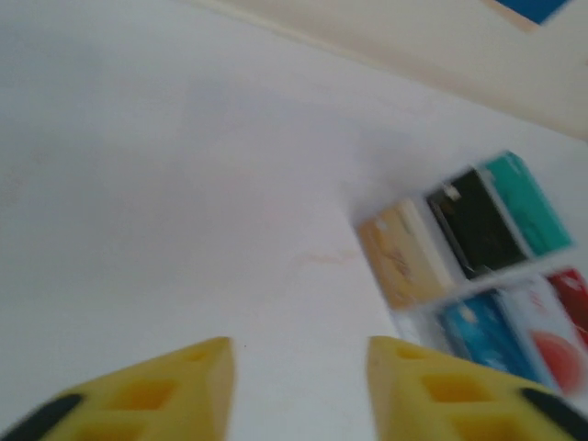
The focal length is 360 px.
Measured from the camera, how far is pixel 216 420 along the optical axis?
7.5 cm

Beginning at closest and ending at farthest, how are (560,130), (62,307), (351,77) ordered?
1. (62,307)
2. (351,77)
3. (560,130)

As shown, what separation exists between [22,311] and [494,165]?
362 millimetres

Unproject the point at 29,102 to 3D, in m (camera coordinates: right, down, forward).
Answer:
(-0.198, -0.088, 0.267)

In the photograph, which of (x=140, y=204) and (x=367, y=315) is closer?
(x=140, y=204)

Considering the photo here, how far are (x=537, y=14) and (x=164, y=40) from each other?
18.60 inches

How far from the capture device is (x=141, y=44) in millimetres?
337

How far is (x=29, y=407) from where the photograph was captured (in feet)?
0.641

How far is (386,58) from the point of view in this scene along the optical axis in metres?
0.503

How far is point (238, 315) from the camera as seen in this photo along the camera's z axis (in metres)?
0.266

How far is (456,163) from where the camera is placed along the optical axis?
47.7 cm

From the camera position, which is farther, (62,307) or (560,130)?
(560,130)

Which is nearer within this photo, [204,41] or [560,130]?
[204,41]

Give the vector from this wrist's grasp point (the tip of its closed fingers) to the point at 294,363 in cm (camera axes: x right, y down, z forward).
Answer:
(-0.2, 7.2, 17.5)

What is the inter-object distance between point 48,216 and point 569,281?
390 mm

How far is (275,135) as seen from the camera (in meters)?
0.359

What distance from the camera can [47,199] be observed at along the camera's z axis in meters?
0.244

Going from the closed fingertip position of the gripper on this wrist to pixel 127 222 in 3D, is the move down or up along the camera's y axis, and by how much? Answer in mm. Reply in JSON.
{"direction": "up", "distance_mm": 33}

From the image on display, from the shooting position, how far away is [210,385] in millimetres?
71

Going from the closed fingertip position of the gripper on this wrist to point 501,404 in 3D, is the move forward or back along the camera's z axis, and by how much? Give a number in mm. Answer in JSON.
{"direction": "back", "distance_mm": 35}

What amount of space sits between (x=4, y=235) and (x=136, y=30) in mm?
226

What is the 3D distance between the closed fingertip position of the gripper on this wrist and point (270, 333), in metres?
0.185

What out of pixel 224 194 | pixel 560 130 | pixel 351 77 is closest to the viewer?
pixel 224 194

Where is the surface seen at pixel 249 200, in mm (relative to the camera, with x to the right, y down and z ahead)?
(-39, -17, 313)

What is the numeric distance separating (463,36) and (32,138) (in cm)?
51.6

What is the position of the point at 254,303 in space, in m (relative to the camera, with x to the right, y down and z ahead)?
(-0.030, 0.064, 0.276)

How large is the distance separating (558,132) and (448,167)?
38.0cm
